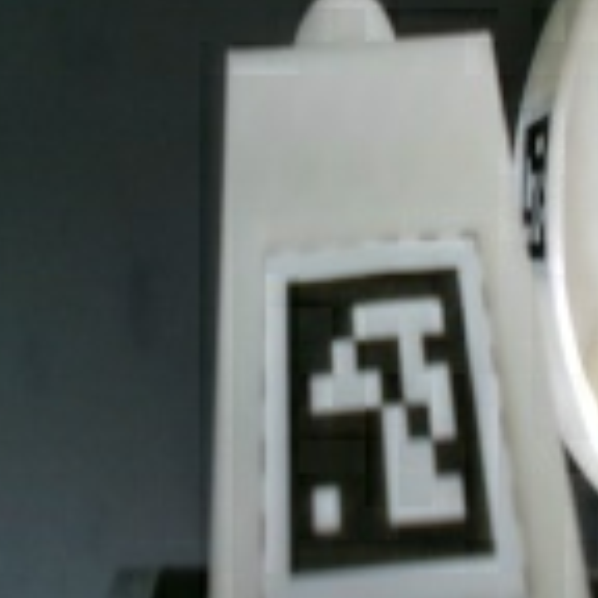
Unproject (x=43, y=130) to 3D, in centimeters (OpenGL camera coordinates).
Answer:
(-6.8, 2.5, -17.9)

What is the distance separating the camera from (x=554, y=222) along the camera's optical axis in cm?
14.4

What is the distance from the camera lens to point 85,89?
17.8 centimetres

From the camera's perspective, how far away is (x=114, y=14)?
177mm

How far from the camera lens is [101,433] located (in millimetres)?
181

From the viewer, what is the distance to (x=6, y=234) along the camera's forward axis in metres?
0.18

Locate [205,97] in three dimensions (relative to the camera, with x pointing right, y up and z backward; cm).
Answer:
(-2.5, 3.1, -17.7)

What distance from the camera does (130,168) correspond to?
7.02 inches

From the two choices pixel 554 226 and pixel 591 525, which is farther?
pixel 591 525

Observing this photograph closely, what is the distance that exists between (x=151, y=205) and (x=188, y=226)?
0.41 inches

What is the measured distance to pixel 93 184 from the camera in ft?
0.59

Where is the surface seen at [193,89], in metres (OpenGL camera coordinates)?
(-0.028, 0.032, -0.177)

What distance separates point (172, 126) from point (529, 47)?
97 millimetres

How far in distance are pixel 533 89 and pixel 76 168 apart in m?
0.12

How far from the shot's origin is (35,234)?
0.18 metres

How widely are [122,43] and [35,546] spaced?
7.9 centimetres

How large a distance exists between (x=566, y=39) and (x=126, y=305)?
0.12 m

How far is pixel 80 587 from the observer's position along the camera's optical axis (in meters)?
0.18

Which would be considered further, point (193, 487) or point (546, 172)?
point (193, 487)

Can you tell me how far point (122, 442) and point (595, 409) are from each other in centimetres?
12.0

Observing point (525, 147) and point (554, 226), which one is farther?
point (525, 147)
